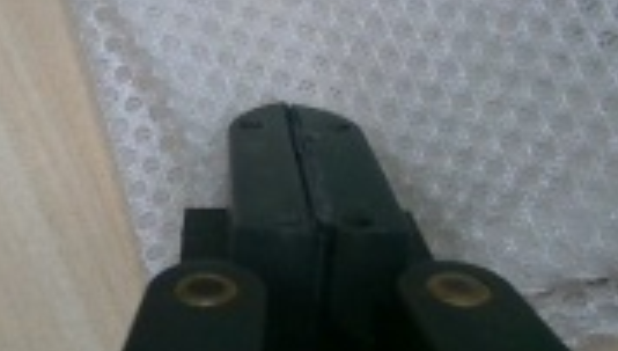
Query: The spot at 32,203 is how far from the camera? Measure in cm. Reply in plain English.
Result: I'd estimate 11.7 cm.
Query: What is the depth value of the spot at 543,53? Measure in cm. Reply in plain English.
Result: Approximately 9.9 cm.
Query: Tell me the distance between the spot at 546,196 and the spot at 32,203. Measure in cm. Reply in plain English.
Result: 7.5 cm
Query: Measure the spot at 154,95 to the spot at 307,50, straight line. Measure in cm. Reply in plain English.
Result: 2.2 cm or so.
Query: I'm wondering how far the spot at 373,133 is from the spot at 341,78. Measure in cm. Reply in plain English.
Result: Roughly 0.8 cm in a straight line.
